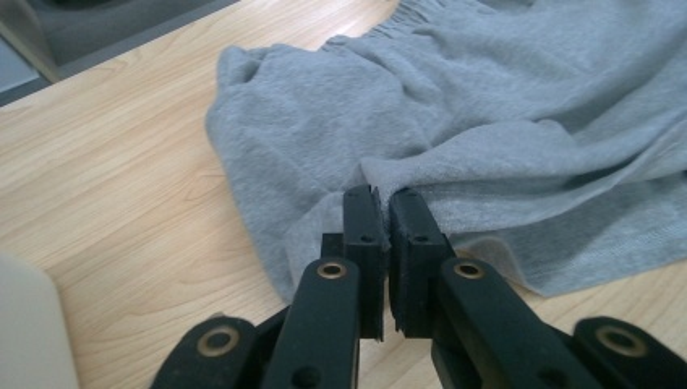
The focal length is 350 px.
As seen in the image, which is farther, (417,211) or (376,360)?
(376,360)

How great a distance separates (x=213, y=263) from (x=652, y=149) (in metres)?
0.246

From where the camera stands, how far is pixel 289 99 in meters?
0.211

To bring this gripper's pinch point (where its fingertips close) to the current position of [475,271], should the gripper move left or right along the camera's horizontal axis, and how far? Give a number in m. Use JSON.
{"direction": "right", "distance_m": 0.018}

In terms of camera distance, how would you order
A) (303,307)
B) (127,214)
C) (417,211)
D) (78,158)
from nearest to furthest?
(303,307), (417,211), (127,214), (78,158)

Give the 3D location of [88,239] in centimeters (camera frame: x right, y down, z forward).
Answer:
(-16.4, 2.9, 22.2)

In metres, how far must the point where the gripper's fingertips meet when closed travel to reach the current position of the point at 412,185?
0.027

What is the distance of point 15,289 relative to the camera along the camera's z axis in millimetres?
170

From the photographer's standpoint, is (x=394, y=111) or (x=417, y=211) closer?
(x=417, y=211)

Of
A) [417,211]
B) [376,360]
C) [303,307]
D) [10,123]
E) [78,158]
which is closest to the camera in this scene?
[303,307]

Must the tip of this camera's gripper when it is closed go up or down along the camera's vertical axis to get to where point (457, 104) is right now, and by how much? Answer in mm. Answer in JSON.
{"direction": "up", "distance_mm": 64}

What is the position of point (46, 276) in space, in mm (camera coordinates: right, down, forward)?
(-170, 47, 199)

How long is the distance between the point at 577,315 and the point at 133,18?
174.2cm

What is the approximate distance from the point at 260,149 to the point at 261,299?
0.082m

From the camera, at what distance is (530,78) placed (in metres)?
0.220

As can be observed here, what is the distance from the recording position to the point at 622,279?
0.187 metres

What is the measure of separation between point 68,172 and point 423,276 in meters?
0.279

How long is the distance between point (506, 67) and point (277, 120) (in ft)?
0.497

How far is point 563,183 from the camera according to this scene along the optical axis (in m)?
0.173

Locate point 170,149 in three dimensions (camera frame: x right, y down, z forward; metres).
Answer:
(-0.127, -0.032, 0.256)

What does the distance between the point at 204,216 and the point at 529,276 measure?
193 millimetres

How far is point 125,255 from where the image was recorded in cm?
21.5

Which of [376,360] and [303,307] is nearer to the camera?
[303,307]

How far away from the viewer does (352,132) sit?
0.204m

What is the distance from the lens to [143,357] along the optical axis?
0.184 meters

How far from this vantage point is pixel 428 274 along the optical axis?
0.263 feet

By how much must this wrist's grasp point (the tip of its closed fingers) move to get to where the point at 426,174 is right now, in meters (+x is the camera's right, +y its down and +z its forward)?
(0.021, -0.015, 0.019)
